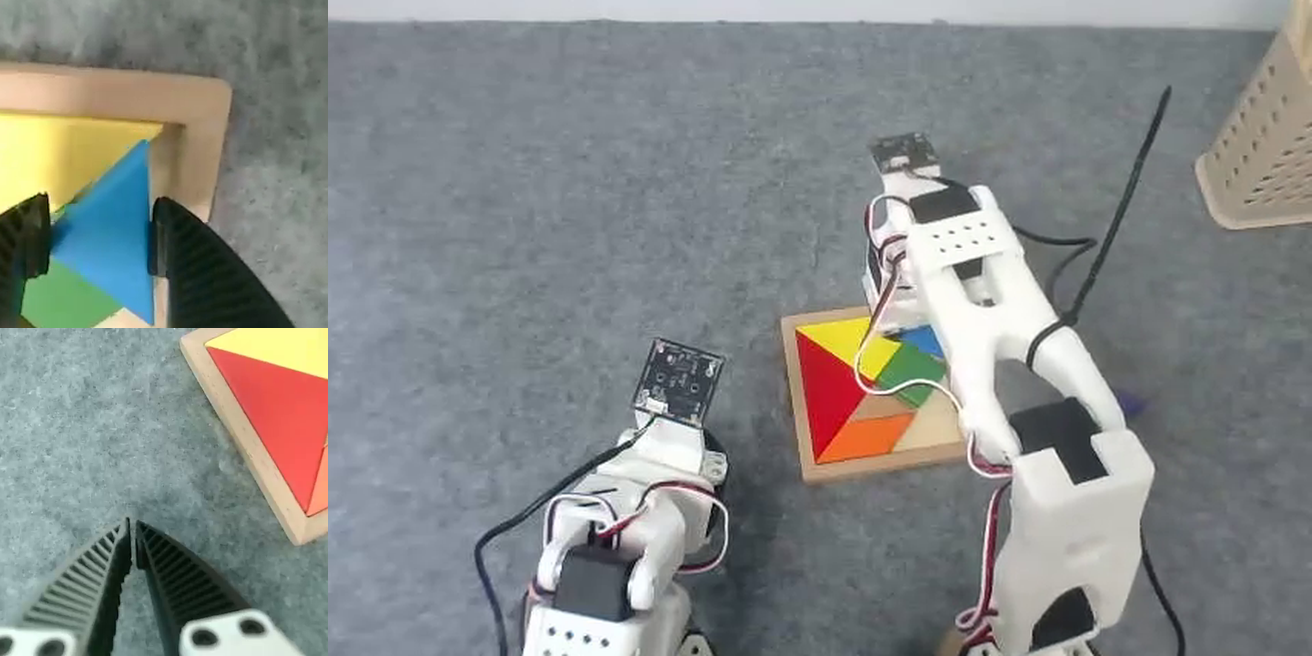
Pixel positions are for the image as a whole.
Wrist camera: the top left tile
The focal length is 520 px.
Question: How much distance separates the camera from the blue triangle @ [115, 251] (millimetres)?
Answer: About 119mm.

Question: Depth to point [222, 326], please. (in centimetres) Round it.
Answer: About 9cm.

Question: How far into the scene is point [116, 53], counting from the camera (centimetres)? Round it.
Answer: About 13cm.

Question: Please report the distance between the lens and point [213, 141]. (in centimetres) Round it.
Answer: About 13cm.

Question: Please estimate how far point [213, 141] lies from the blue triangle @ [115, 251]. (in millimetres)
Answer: About 36mm.

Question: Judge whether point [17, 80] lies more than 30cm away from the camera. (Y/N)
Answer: N.

